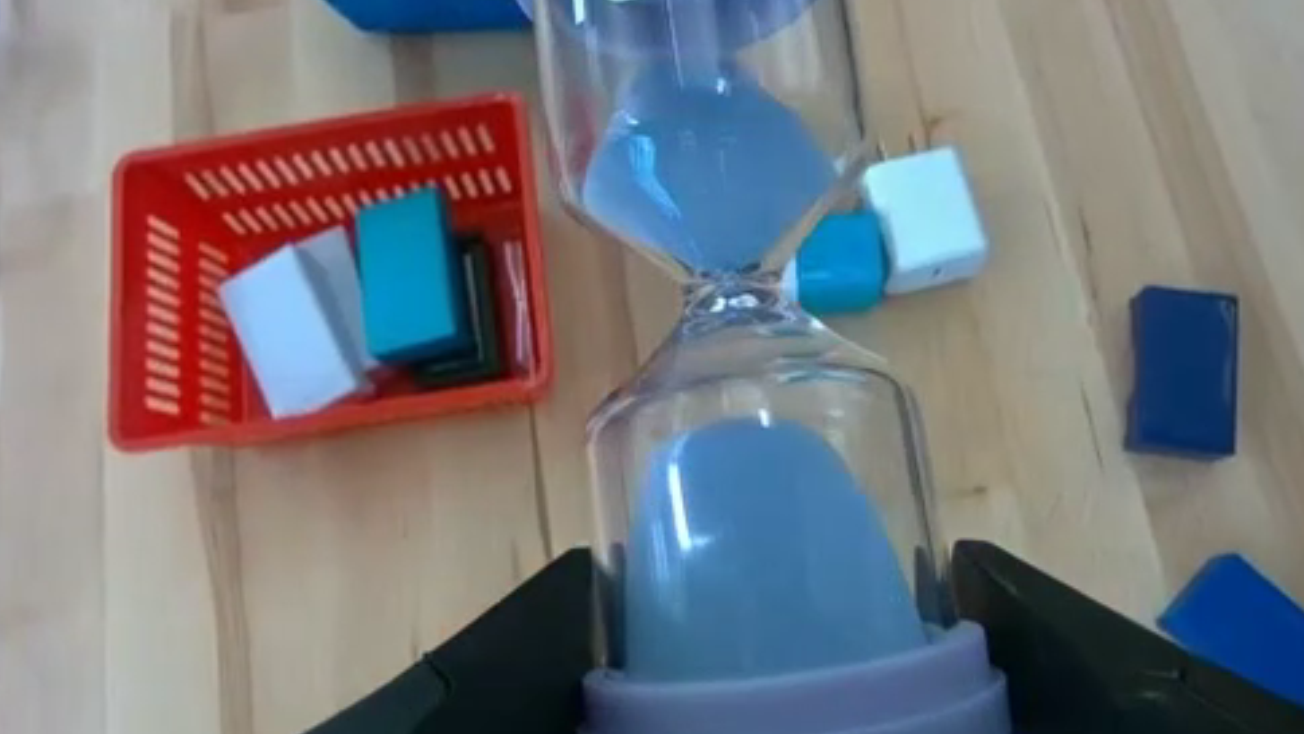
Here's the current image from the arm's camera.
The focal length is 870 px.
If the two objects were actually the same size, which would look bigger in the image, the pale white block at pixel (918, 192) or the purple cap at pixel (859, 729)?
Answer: the purple cap
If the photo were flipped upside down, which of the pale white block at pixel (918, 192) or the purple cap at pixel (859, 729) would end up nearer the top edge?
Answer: the purple cap
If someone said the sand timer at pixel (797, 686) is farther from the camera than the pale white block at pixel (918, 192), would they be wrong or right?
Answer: wrong
